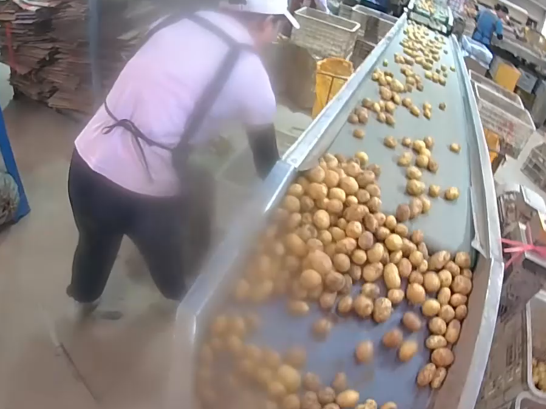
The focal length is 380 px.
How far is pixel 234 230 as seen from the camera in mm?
796

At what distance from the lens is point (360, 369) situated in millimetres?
707

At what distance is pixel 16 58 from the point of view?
2114mm

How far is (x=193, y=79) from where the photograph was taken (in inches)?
36.41

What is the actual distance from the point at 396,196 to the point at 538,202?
0.425 m

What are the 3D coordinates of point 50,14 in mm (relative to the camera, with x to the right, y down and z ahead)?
(-1366, -1212, 1824)

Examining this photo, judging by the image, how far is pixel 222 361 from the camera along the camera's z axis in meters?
0.684

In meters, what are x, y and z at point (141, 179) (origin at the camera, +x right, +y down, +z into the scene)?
(-0.336, -0.063, 0.921)

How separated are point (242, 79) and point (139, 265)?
3.799 ft

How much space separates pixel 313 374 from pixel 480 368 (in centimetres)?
34.4

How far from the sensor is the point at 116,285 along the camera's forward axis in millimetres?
1643

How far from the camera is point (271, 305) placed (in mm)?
752

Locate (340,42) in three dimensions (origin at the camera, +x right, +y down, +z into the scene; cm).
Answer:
(59.3, -134.8, 290.9)

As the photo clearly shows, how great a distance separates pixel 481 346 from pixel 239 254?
0.555m

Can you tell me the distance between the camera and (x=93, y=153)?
0.924 meters

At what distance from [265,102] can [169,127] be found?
0.292 meters

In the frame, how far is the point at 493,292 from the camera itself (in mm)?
704
